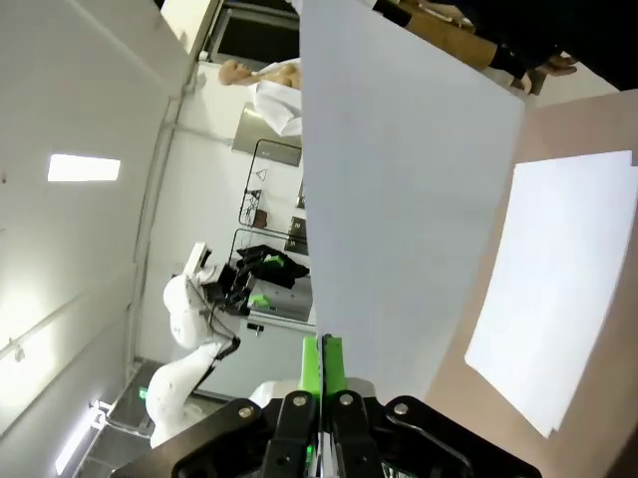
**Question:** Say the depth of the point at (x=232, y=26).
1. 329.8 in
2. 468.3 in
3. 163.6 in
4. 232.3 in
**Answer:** 3. 163.6 in

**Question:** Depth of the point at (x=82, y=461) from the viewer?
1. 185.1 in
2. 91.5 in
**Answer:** 2. 91.5 in

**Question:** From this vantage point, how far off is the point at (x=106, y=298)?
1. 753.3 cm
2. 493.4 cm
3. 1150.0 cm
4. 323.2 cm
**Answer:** 4. 323.2 cm

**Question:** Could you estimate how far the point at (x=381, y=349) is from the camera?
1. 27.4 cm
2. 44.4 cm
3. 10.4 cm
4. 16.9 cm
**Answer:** 4. 16.9 cm

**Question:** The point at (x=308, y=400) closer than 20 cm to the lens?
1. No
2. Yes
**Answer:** 2. Yes

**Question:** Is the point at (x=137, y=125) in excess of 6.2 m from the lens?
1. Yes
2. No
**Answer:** 2. No

